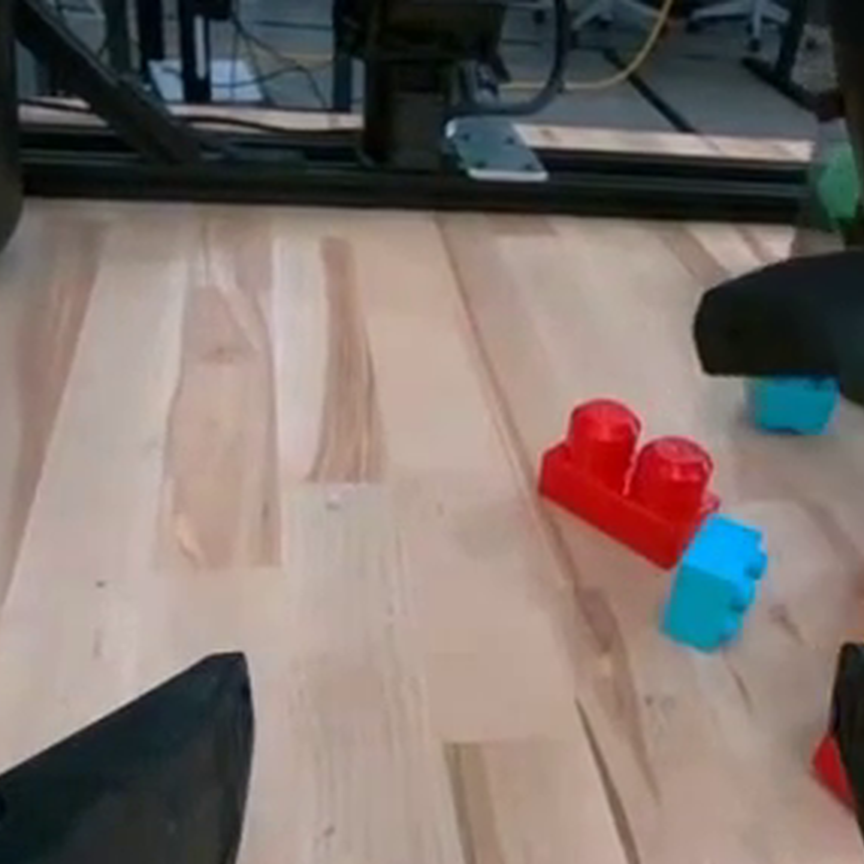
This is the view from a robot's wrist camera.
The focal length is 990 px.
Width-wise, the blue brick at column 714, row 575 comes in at 27 mm.
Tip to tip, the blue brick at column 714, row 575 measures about 44 mm.
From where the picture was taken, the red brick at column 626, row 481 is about 372 mm away.
